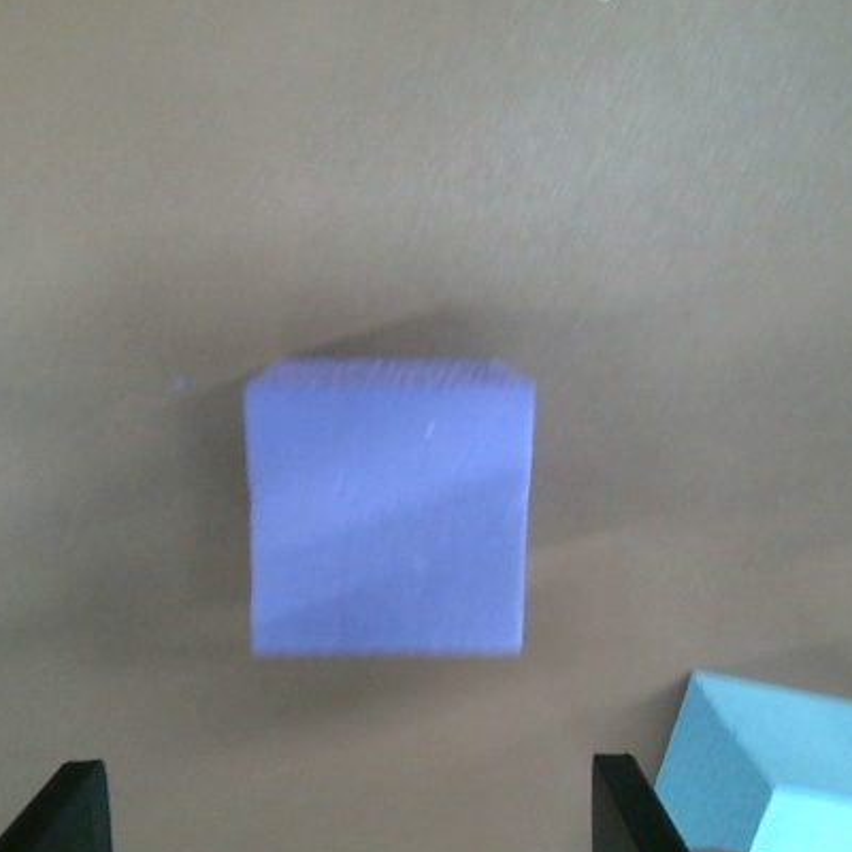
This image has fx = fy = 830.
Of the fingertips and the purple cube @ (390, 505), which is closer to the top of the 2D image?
The purple cube @ (390, 505).

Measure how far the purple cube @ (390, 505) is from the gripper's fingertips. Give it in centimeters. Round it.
Approx. 5 cm.

